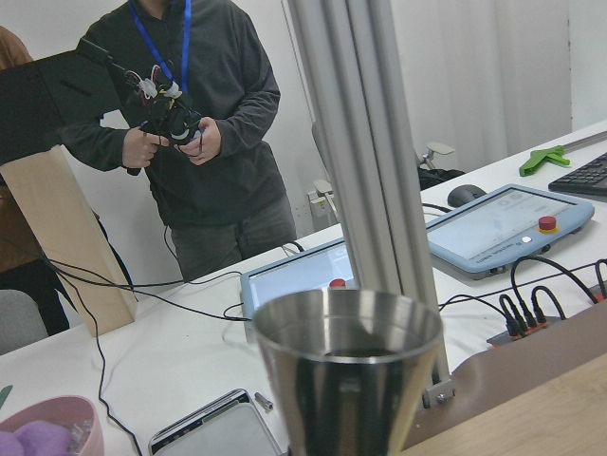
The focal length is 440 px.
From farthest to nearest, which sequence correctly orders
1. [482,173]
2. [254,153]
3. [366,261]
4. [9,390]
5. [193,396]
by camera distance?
[254,153]
[482,173]
[9,390]
[193,396]
[366,261]

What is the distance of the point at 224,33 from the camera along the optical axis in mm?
1171

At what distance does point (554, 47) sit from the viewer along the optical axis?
190.6 centimetres

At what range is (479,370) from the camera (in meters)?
0.44

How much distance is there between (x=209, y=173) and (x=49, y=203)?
458 mm

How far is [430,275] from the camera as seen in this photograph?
1.222 ft

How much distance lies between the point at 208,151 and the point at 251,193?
0.838 ft

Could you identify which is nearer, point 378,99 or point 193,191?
point 378,99

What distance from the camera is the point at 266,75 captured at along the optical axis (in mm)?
1249

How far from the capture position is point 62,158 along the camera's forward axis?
865 millimetres

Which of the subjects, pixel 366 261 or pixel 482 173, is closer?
pixel 366 261

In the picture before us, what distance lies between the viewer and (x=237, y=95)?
1211 mm

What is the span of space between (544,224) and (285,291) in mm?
482

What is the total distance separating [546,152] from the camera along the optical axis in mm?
1143

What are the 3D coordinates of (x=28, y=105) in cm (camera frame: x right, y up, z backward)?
(-49.1, 22.2, -78.5)

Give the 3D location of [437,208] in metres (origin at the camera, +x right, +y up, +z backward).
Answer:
(0.311, 0.051, -1.029)

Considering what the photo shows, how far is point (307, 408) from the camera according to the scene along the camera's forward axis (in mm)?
182

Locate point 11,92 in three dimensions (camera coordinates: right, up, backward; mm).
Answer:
(-513, 242, -770)

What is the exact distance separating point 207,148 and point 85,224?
327 mm

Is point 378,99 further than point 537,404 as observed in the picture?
No

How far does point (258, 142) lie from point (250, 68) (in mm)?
202

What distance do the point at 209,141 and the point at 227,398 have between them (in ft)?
2.08

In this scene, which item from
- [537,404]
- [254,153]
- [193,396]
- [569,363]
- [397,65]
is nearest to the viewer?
[397,65]
